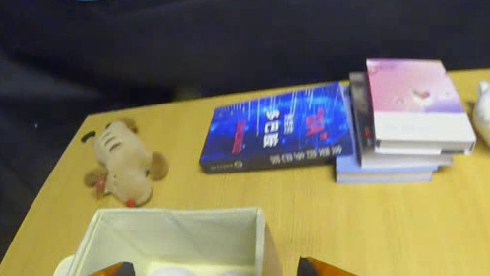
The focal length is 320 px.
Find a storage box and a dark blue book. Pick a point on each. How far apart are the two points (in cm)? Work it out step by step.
Storage box: pixel (206, 241), depth ≈ 36.2 cm
Dark blue book: pixel (289, 128), depth ≈ 55.2 cm
Difference across the image ≈ 21.3 cm
Depth difference = 55.2 − 36.2 = 19.0 cm
Straight-line distance = √(difference across the image² + depth difference²) = √(21.3² + 19.0²) = 28.5 cm
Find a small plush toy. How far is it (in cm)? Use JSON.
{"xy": [136, 168], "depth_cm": 59.4}
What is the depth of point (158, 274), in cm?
39.7
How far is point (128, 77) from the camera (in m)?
0.85
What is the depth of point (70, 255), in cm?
51.8
